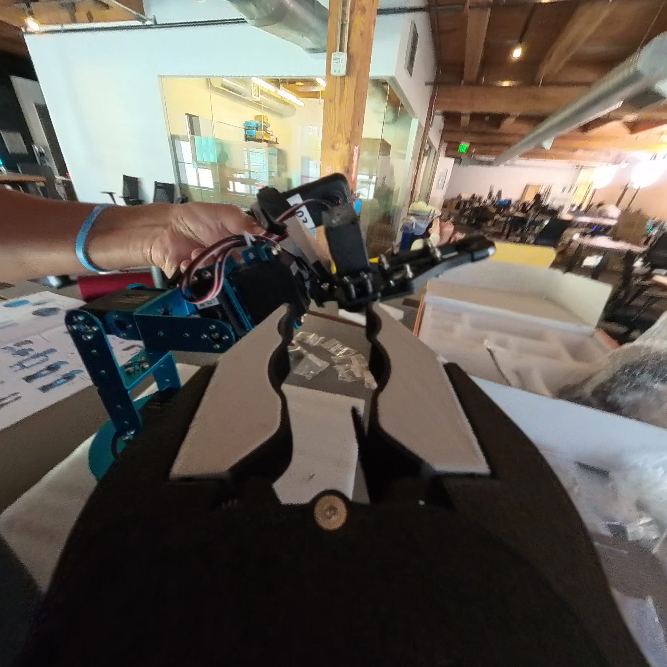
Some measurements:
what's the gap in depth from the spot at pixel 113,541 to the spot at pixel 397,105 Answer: 3948 mm
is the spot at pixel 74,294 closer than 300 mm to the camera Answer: No
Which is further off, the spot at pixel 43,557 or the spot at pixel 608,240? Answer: The spot at pixel 608,240
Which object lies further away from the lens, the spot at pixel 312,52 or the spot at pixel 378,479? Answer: The spot at pixel 312,52
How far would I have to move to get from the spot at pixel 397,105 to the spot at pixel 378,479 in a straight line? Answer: 5106 mm
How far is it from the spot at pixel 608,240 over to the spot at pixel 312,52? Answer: 5342 mm
